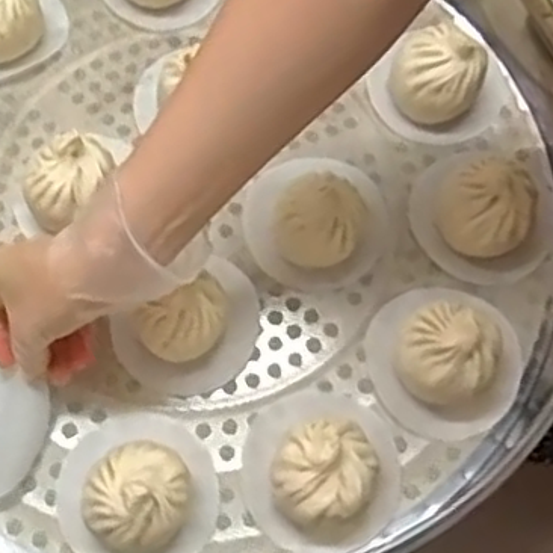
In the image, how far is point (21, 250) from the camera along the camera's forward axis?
48.5 centimetres

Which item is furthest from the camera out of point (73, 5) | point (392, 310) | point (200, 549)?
point (73, 5)

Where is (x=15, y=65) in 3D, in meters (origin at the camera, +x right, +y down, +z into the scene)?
(-0.192, -0.155, 0.631)

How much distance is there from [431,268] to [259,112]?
0.701 feet

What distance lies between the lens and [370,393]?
1.876ft

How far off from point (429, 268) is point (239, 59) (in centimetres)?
24.1

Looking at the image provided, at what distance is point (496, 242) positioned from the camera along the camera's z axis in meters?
0.571

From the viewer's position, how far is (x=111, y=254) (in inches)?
17.50

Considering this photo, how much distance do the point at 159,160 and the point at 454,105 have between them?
255mm

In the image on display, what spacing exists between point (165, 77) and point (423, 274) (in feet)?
0.712

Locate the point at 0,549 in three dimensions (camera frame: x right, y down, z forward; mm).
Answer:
(-165, 163, 530)

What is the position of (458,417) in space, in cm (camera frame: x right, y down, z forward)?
(11.0, 8.6, 56.0)

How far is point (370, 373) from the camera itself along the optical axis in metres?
0.573

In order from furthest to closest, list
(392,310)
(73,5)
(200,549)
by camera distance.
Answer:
(73,5) > (392,310) > (200,549)

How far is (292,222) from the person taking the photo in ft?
1.814

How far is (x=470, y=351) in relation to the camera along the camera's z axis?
52.4 centimetres

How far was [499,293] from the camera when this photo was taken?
1.953 feet

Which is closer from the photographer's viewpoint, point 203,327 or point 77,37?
point 203,327

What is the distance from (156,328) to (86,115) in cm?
18.7

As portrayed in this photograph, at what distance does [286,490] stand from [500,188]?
228mm

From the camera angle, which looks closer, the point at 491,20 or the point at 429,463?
the point at 429,463

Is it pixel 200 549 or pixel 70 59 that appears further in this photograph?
pixel 70 59

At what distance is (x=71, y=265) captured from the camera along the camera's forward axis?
17.54 inches
